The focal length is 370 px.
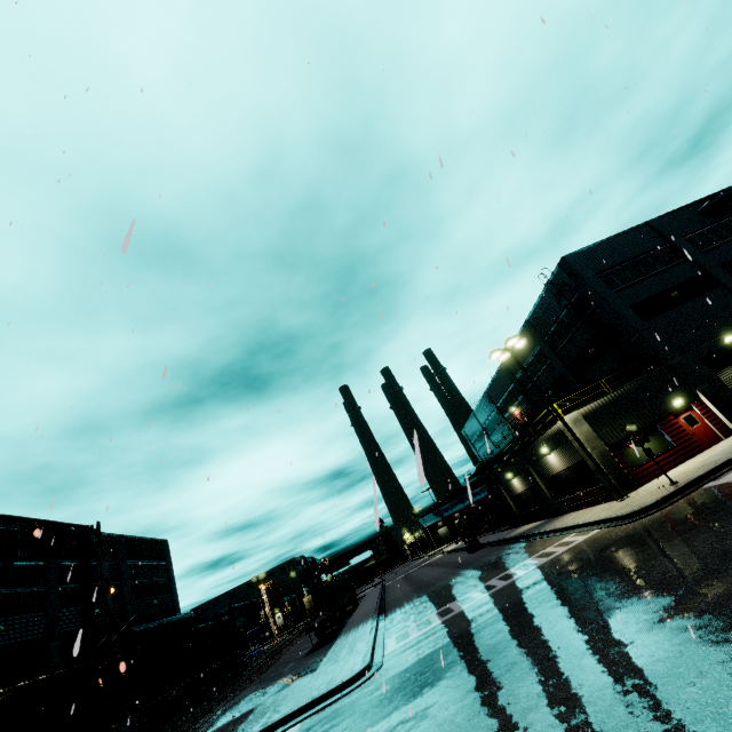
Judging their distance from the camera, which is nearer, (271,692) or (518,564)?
(518,564)

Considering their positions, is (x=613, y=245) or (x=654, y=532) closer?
(x=654, y=532)

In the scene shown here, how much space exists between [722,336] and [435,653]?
85.8 feet

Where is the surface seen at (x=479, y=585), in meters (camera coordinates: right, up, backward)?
(5.57, -10.73, -17.92)

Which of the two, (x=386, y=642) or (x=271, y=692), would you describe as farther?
(x=271, y=692)

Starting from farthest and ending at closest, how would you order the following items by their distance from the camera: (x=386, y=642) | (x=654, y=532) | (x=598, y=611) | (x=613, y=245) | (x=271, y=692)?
(x=613, y=245) → (x=271, y=692) → (x=386, y=642) → (x=654, y=532) → (x=598, y=611)

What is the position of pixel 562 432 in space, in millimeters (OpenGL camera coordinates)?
(12017, -4099, -22422)

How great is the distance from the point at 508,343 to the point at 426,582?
22.5m

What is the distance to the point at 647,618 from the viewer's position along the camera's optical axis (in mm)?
6602

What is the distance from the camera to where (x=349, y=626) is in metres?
26.8

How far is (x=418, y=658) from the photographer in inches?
452

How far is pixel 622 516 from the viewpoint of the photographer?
14914mm

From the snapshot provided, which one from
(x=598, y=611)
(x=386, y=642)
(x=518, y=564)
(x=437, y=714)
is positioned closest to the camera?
(x=437, y=714)

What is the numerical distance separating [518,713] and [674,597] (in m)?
3.68

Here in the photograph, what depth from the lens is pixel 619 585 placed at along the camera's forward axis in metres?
8.79

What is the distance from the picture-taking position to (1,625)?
21.1 m

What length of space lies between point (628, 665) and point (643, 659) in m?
0.23

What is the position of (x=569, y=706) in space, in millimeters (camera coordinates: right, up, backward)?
(2960, -4961, -5336)

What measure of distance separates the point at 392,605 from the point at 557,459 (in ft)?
54.5

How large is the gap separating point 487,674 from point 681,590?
13.7 feet

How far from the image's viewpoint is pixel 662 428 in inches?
825

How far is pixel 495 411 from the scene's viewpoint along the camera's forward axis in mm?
47625

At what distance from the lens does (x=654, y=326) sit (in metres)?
24.2
